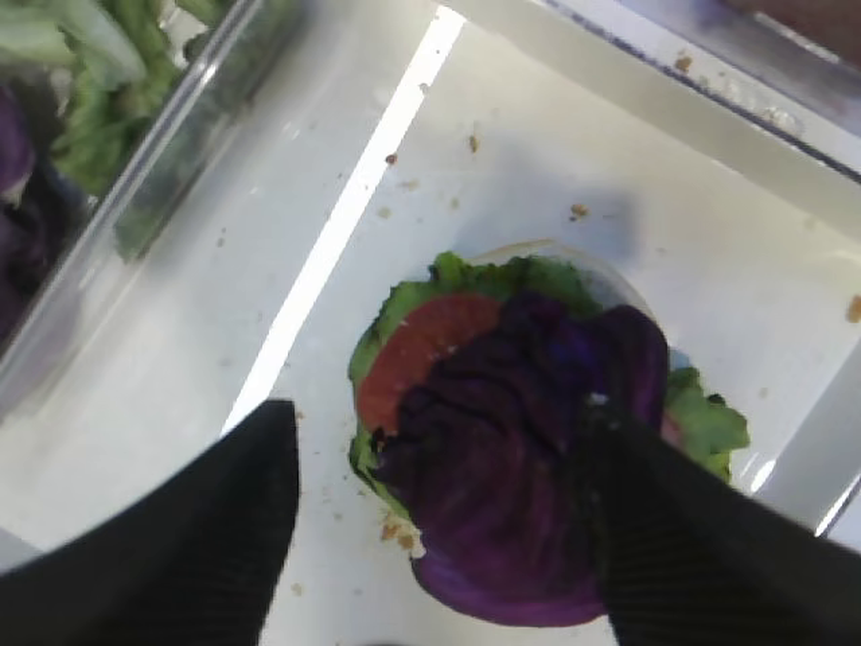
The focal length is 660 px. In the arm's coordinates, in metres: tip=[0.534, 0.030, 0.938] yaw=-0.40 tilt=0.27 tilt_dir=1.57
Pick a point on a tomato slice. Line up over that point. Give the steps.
Tomato slice: pixel (424, 350)
Spot straight below the gripper: (455, 374)
Error right in the picture ≈ -0.010 m
Error up in the picture ≈ 0.002 m
Picture right, in the arm's axes = (cos(yaw), sin(yaw)) = (cos(-0.40), sin(-0.40)) = (0.921, -0.389)
Picture up, in the arm's axes = (-sin(yaw), cos(yaw)) = (0.389, 0.921)
Move = error right * picture right + error up * picture up = -0.010 * (0.921, -0.389) + 0.002 * (0.389, 0.921) = (-0.008, 0.006) m
New position = tip + move = (0.534, 0.030) + (-0.008, 0.006) = (0.526, 0.036) m
Distance to move = sqrt((-0.008)^2 + 0.006^2) = 0.010 m
Lined up to begin with (within 0.02 m)? 0.010 < 0.02, so yes
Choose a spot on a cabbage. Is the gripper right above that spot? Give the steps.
Cabbage: pixel (526, 458)
Spot straight below the gripper: (455, 374)
Error right in the picture ≈ 0.019 m
Error up in the picture ≈ -0.017 m
Picture right, in the arm's axes = (cos(yaw), sin(yaw)) = (cos(-0.40), sin(-0.40)) = (0.921, -0.389)
Picture up, in the arm's axes = (-sin(yaw), cos(yaw)) = (0.389, 0.921)
Move = error right * picture right + error up * picture up = 0.019 * (0.921, -0.389) + (-0.017) * (0.389, 0.921) = (0.011, -0.023) m
New position = tip + move = (0.534, 0.030) + (0.011, -0.023) = (0.545, 0.007) m
Distance to move = sqrt(0.011^2 + (-0.023)^2) = 0.025 m
Lined up (within 0.02 m)? 0.025 >= 0.02, so no
